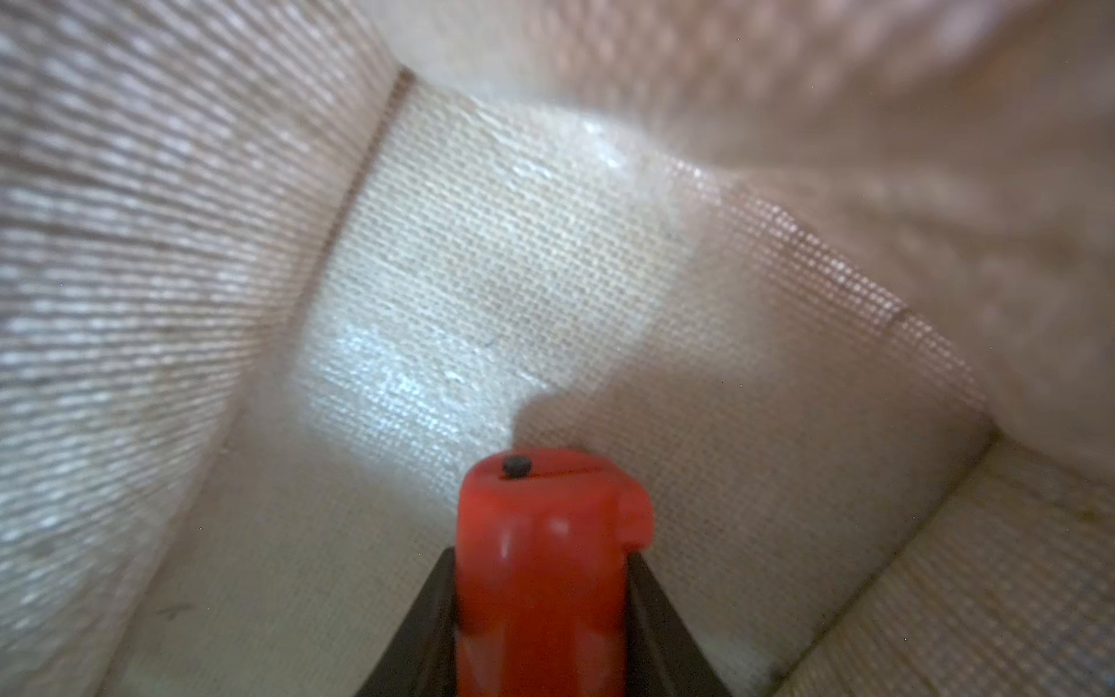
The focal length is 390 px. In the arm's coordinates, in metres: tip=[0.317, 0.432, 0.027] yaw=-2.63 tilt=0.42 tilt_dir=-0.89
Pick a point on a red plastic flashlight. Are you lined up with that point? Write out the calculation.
Red plastic flashlight: pixel (543, 603)
Going straight down, the gripper lands at: (544, 570)
Offset right in the picture ~ 0.001 m
Offset up in the picture ~ 0.010 m (measured parallel to the ground, though from here the point appears below the landing spot)
Picture right, in the arm's axes = (cos(yaw), sin(yaw)) = (cos(-2.63), sin(-2.63)) = (-0.872, -0.490)
Picture up, in the arm's axes = (-sin(yaw), cos(yaw)) = (0.490, -0.872)
Move = offset right * picture right + offset up * picture up = 0.001 * (-0.872, -0.490) + 0.010 * (0.490, -0.872) = (0.004, -0.009) m
Target = tip + move = (0.317, 0.432) + (0.004, -0.009) = (0.321, 0.423) m
Distance to move = sqrt(0.004**2 + (-0.009)**2) = 0.010 m
Lined up (within 0.02 m)? 0.010 < 0.02, so yes
